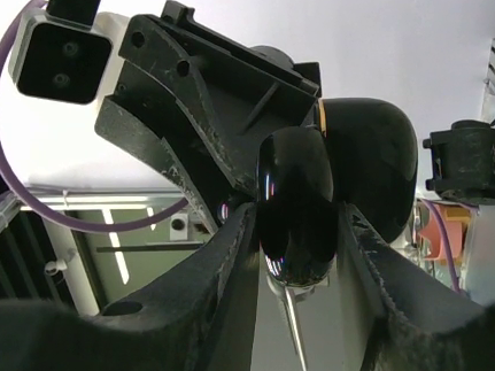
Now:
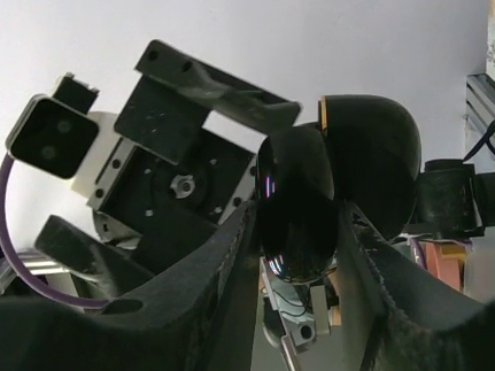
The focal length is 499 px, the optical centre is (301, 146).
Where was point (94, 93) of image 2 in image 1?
moved
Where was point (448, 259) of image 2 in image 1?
[452, 221]
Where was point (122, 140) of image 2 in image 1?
moved
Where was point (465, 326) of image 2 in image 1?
on the gripper
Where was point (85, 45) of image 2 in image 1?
out of view
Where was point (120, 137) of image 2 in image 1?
moved
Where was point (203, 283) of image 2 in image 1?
on the gripper
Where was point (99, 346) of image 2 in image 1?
on the gripper
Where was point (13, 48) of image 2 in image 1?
out of view
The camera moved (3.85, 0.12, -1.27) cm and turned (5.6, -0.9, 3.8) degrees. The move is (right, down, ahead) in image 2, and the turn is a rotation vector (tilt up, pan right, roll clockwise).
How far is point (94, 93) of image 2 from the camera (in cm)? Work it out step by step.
Match in image 1: it moved, so can't triangulate
Estimated depth ≈ 31.2 cm
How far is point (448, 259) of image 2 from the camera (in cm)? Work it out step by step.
Match in image 1: (452, 221)
Lens distortion: small
With the camera's turn undone = (452, 221) rotated by (-5.6, 0.9, -3.8) degrees = (470, 261)
Parallax in x = 470 − 448 = 22 px
Pixels from centre = 470 − 301 = 169 px
Depth = (focal length × move right − pixels from centre × move ahead) ÷ parallax = (499 × 3.85 − 169 × (-1.27)) ÷ 22 = (1921.15 − (-214.63)) ÷ 22 = 2135.78 ÷ 22 = 97.1 cm
